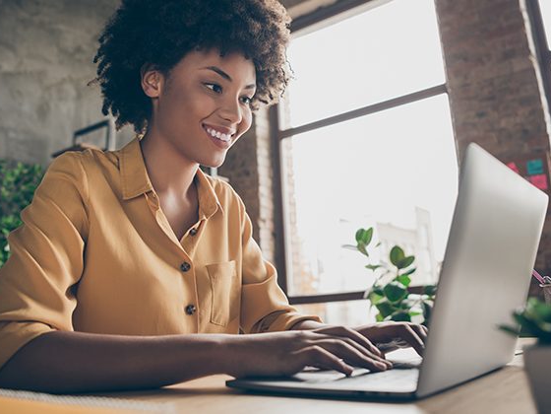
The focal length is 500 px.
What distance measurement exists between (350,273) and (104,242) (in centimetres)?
288

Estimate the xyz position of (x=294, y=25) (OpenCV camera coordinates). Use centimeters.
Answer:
(17, -155, 430)

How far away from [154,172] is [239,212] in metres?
0.28

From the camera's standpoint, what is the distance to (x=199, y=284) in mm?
1223

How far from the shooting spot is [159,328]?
110 cm

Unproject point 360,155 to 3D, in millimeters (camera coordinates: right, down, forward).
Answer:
(654, -396, 3847)

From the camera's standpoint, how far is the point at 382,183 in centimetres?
371

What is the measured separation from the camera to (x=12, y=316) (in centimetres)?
80

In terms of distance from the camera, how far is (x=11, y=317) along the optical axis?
2.62ft

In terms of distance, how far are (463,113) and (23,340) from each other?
9.67 ft

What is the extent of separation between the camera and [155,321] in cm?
110

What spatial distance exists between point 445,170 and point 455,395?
300 cm

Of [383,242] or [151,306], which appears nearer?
[151,306]

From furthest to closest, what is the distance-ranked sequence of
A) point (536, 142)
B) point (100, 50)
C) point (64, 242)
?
point (536, 142), point (100, 50), point (64, 242)

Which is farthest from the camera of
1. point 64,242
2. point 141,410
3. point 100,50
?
point 100,50

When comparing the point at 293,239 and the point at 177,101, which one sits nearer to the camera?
the point at 177,101

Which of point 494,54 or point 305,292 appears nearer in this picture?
point 494,54

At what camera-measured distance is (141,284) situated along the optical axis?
109 centimetres

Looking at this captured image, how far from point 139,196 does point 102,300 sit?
0.84 ft

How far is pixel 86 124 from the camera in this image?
4609 mm

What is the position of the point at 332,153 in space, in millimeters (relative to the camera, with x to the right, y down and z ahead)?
(453, -429, 4011)

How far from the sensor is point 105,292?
3.50 ft

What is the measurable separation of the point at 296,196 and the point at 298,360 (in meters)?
3.48
